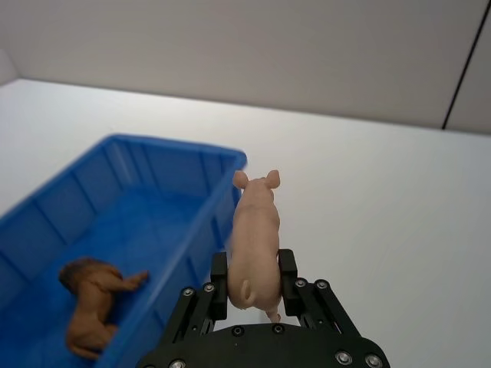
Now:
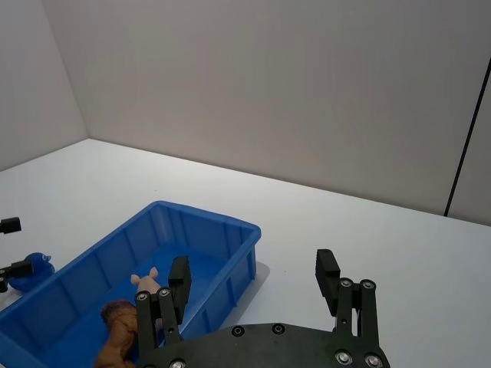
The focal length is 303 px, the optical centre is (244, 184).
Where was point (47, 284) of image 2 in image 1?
out of view
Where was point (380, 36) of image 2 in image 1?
out of view
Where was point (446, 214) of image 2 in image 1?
[444, 127]
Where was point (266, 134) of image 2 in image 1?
[237, 51]
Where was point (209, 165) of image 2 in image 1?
[172, 98]
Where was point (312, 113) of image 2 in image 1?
[292, 18]
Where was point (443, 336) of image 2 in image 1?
[460, 253]
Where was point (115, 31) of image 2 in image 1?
out of view
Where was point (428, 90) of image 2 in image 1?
out of view
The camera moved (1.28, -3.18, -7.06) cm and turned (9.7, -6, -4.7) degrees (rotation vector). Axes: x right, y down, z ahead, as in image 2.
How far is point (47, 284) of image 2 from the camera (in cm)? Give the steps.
Match in image 1: out of view, so can't triangulate
Depth ≈ 32.1 cm
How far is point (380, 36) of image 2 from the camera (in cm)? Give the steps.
Match in image 1: out of view, so can't triangulate
Depth ≈ 41.0 cm
